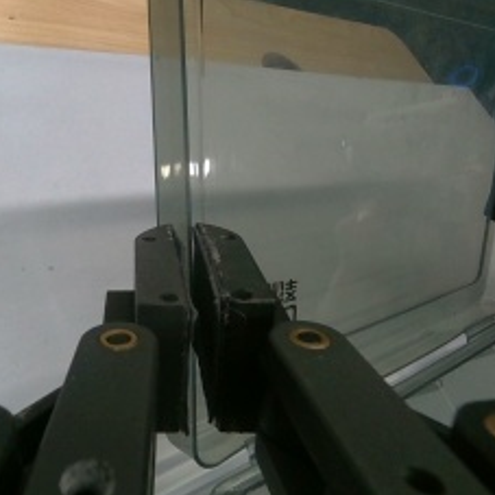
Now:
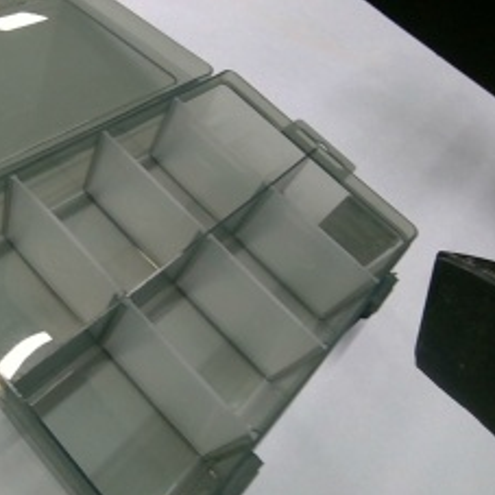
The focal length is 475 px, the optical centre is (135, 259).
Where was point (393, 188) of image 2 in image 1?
out of view
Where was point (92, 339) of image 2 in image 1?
out of view
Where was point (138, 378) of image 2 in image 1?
out of view
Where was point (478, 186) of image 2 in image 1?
out of view
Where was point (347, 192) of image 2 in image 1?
out of view
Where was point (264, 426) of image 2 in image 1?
out of view
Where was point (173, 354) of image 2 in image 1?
out of view
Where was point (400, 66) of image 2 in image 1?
out of view
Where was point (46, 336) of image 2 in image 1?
out of view
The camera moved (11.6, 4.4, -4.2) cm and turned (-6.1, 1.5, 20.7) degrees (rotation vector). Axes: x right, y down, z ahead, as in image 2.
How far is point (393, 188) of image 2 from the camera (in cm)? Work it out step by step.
Same point in image 1: out of view, so can't triangulate
Depth ≈ 31.7 cm
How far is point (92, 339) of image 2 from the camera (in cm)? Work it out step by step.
Same point in image 1: out of view, so can't triangulate
Depth ≈ 18.2 cm
